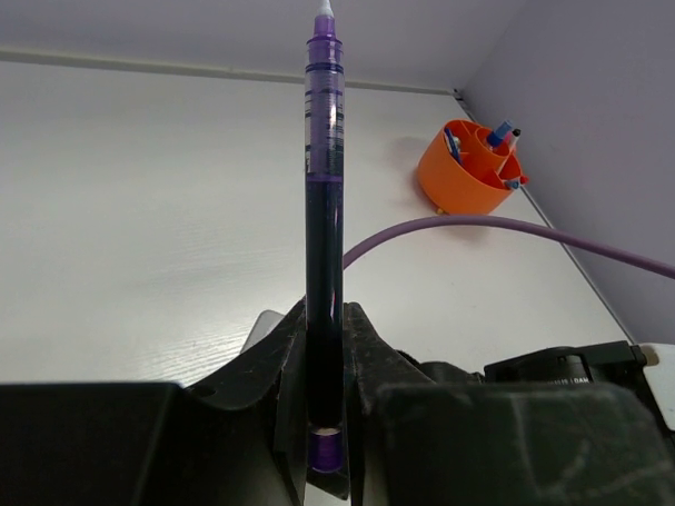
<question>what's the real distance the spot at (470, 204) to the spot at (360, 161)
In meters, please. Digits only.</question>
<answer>0.180</answer>
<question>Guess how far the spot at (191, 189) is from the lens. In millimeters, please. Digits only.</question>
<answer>523</answer>
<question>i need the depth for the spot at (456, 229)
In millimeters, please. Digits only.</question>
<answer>686</answer>
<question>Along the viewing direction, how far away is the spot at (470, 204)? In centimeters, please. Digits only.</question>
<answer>65.2</answer>
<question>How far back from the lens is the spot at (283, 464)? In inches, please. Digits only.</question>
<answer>2.9</answer>
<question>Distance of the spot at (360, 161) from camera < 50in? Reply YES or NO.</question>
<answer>YES</answer>
